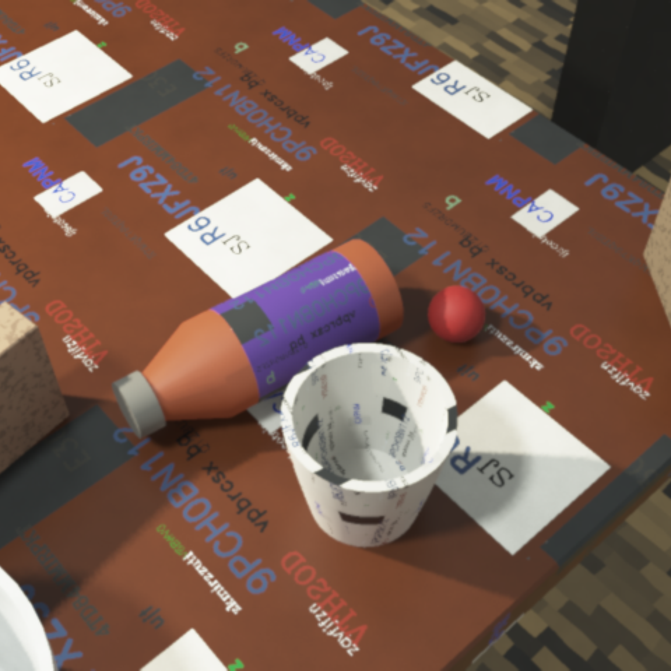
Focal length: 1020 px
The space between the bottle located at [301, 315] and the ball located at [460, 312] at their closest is 1.7cm.
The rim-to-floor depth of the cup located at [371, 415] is 6.5cm.
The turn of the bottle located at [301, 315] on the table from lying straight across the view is 34 deg.
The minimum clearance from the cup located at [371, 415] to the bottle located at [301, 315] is 3.1cm.
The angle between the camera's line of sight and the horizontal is 52 deg.
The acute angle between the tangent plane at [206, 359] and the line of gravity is 57 deg.
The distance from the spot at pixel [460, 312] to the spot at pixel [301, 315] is 8.6cm.
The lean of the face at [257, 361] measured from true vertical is 39 deg.
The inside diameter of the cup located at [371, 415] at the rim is 6.6cm.
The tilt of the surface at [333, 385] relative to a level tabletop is 82 deg.
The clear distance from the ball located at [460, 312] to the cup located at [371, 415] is 6.7cm.
